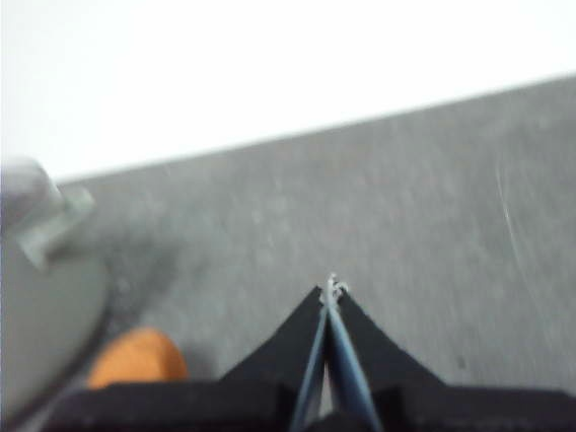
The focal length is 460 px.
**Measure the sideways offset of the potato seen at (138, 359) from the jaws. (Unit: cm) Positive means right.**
-12.4

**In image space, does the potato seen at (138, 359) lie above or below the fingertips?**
below

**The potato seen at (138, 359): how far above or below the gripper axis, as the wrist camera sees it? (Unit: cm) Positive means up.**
-12.6

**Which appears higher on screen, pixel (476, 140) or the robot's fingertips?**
pixel (476, 140)

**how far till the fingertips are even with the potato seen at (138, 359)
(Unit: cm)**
12.5

